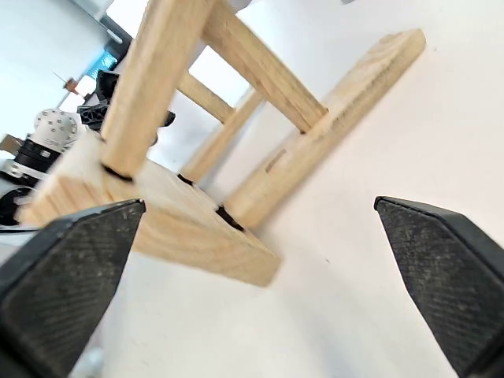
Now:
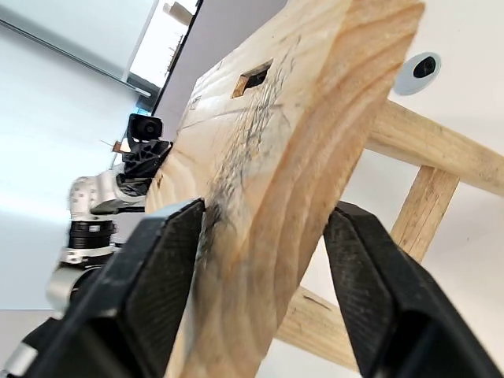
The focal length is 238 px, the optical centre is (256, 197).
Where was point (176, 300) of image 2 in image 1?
on the gripper
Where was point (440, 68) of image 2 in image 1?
out of view
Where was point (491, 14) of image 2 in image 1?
out of view
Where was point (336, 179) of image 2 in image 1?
moved
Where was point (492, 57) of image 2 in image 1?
out of view
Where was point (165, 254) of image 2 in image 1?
on the gripper
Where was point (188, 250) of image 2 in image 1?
on the gripper
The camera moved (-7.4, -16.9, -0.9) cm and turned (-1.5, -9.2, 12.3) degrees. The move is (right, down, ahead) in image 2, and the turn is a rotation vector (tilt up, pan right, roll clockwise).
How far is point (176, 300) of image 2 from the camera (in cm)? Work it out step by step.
Match in image 1: it moves with the camera, so can't triangulate
Depth ≈ 7.2 cm
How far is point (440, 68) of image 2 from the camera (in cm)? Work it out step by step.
Match in image 1: out of view, so can't triangulate
Depth ≈ 26.8 cm
